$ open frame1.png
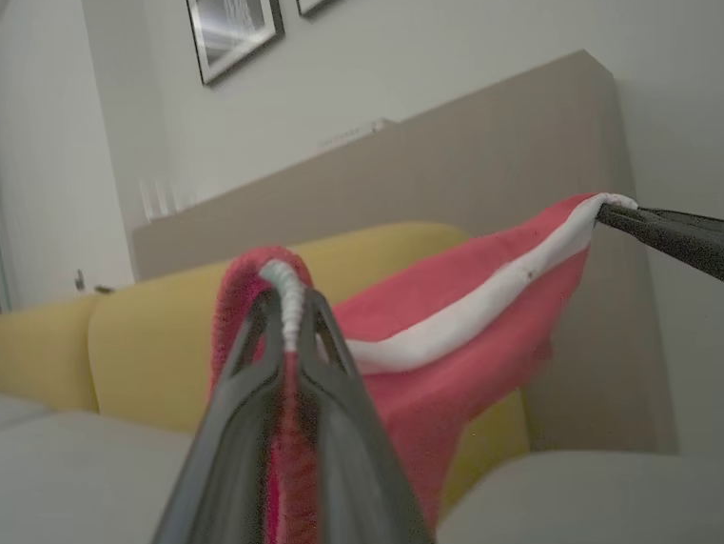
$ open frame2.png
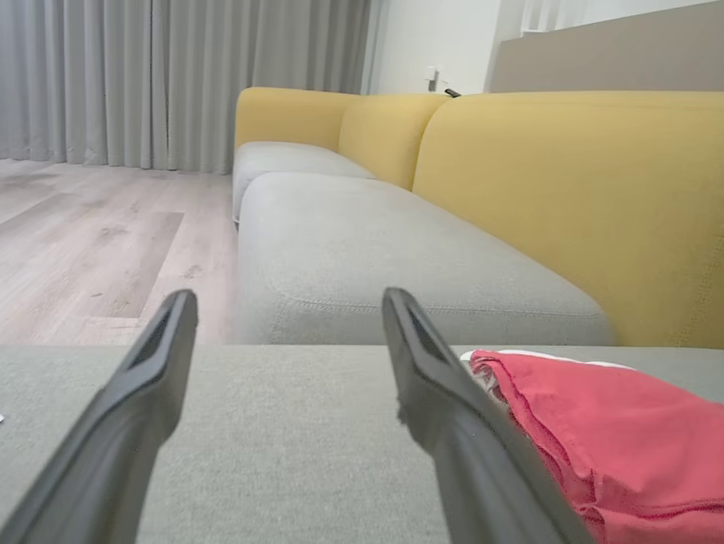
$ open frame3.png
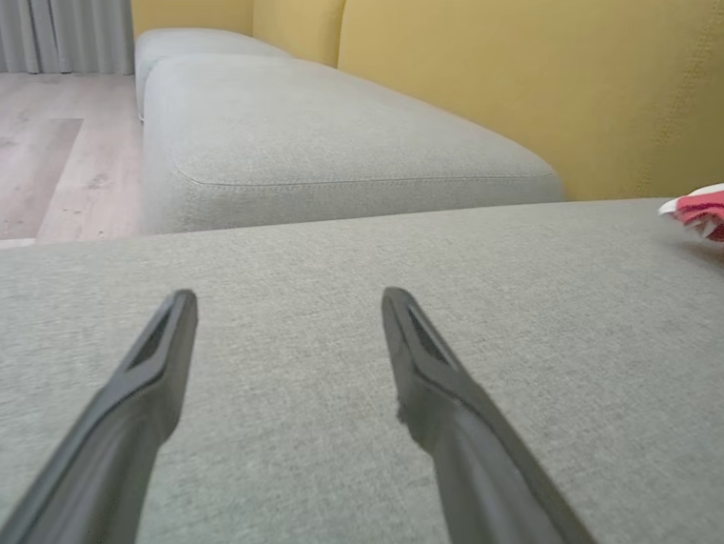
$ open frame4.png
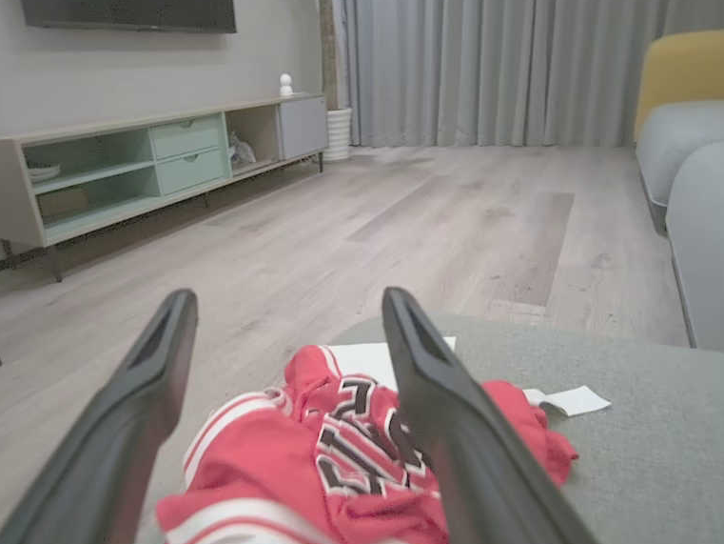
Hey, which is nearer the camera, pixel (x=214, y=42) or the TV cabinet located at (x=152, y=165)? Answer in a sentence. The TV cabinet located at (x=152, y=165) sits closer.
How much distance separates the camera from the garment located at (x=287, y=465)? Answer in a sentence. That's 0.237 m.
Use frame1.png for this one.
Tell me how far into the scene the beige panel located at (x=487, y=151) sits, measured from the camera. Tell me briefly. 0.897 m.
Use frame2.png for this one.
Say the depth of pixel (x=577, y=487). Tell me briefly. 0.270 m or so.
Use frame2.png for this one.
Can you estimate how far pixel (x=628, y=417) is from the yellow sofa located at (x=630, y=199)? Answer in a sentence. That's roughly 0.646 m.
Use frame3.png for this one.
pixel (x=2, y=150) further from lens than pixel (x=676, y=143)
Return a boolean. True
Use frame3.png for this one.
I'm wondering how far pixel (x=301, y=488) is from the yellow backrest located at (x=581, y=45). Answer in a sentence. They're about 0.772 m apart.
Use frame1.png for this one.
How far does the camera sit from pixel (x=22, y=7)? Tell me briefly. Approximately 1.950 m.
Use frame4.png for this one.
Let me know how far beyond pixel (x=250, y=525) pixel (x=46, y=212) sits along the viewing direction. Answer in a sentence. That's about 1.440 m.
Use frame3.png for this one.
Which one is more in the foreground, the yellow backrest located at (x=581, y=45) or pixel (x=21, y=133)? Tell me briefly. Looks like the yellow backrest located at (x=581, y=45).
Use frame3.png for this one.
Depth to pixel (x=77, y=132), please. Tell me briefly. Looks like 1.709 m.
